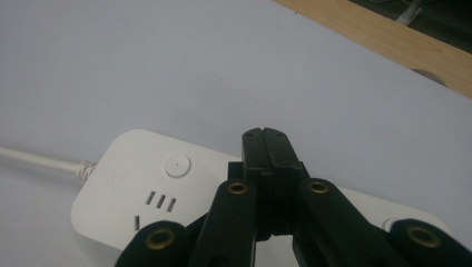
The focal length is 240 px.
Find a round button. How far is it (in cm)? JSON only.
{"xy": [177, 166], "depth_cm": 14.1}
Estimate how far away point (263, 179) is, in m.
0.074
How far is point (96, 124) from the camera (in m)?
0.193
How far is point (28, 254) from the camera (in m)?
0.145
